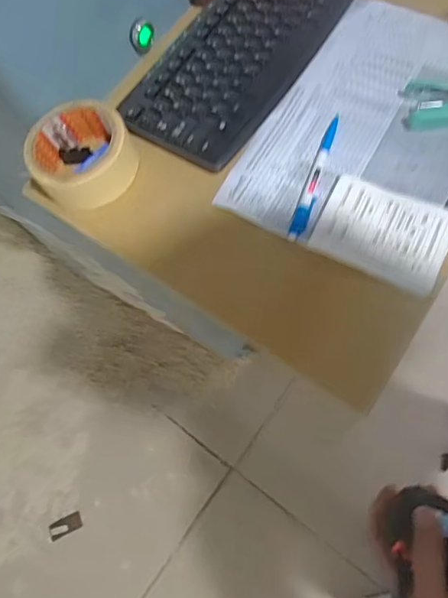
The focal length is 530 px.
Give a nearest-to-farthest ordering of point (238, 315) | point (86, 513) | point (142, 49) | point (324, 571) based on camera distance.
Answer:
point (238, 315), point (142, 49), point (324, 571), point (86, 513)

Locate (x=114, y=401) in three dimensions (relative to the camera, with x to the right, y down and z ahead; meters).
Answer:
(-0.327, 0.298, 1.621)

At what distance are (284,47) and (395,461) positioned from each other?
1187 mm

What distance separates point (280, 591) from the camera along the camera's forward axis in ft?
4.476

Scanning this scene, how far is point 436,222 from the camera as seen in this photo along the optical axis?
43.9 centimetres

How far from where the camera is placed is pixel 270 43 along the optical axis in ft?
1.732

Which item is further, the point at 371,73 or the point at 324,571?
the point at 324,571

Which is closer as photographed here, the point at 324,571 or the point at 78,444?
the point at 324,571

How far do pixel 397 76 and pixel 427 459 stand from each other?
3.770ft

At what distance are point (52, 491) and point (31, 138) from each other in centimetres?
130.7

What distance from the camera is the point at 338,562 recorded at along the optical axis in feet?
4.478

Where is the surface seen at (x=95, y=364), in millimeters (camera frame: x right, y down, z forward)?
(-394, 194, 1662)

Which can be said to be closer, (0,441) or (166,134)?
(166,134)

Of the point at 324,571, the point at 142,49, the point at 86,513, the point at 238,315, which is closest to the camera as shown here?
the point at 238,315

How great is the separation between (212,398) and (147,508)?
1.104 feet

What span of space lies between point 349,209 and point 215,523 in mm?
1196

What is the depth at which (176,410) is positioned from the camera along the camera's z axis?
1576mm

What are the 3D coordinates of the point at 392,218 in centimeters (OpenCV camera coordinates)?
(14.7, -7.2, 45.2)

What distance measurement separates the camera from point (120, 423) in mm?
1599

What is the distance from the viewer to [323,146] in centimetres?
50.4

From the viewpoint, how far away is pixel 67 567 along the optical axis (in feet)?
4.794

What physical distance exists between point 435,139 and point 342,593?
1.211 metres

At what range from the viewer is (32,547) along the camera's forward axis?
150.2 centimetres
